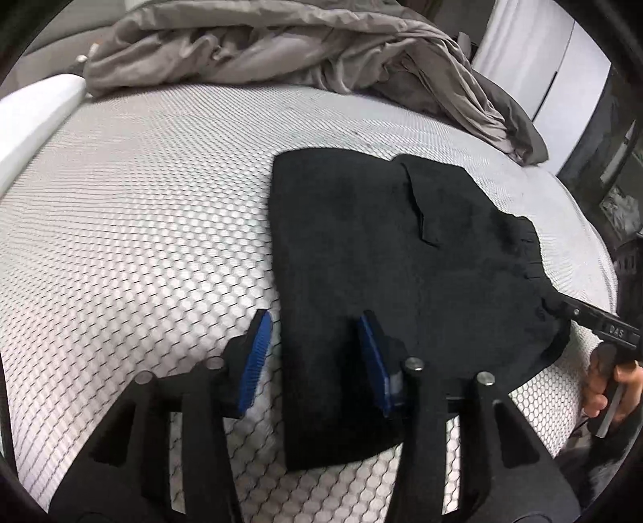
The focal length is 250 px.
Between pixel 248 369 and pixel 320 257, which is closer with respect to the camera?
pixel 248 369

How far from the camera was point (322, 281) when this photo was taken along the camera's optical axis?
0.473 feet

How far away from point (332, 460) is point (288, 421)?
0.099ft

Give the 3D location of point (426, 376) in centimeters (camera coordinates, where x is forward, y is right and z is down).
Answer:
(6.7, 3.6, 3.9)

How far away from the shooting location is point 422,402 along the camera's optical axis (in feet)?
0.187

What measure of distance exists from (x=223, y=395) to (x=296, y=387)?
0.170 ft

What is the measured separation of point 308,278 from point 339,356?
4.9 cm

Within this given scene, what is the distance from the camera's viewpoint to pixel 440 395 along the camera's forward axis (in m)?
0.058

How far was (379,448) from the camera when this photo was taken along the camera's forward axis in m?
0.091

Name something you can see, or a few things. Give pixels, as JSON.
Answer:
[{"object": "pants", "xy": [382, 241]}, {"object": "mattress", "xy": [140, 209]}]

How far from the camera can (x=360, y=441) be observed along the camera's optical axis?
0.092 metres

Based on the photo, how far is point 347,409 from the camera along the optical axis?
0.331 feet

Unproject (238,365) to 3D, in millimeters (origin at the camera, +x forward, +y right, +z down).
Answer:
(75, -26, 37)

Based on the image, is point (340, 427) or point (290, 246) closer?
point (340, 427)

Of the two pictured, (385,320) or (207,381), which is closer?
(207,381)

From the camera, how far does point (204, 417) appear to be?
2.02 inches

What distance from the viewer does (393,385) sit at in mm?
69

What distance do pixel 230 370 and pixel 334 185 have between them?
15.4cm
